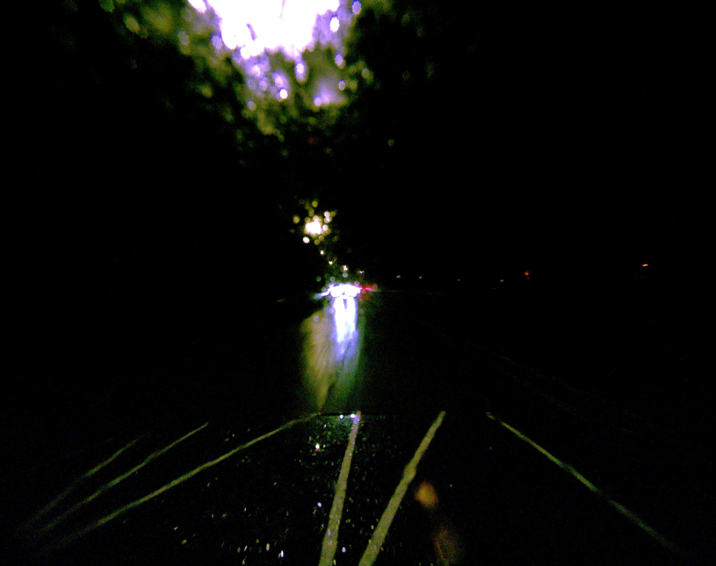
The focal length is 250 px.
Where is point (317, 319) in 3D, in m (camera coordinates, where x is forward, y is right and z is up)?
(12.17, -2.02, -1.65)

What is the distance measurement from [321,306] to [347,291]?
1484cm

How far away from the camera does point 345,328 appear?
953 cm

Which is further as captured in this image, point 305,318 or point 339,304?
point 339,304

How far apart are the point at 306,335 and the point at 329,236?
29822 mm

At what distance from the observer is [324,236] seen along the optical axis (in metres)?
36.1

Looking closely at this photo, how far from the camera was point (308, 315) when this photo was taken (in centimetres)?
1302

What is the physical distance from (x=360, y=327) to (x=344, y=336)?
5.04 feet

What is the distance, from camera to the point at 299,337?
8312 mm

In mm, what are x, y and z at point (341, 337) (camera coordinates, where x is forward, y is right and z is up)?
(8100, -578, -1651)

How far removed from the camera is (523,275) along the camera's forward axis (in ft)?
77.8

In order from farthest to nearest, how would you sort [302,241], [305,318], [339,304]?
[339,304], [302,241], [305,318]

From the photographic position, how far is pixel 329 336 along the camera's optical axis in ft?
26.8

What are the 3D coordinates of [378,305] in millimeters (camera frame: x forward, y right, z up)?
(18780, 1403, -1467)

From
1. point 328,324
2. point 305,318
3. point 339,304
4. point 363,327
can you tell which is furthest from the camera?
point 339,304

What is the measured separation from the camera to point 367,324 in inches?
402

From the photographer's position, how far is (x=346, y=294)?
1292 inches

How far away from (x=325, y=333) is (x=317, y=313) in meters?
5.85

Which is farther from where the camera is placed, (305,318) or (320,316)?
(320,316)

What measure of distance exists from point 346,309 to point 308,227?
6.20 metres

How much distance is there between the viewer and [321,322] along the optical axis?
1136cm

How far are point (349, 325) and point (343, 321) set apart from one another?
1117 mm
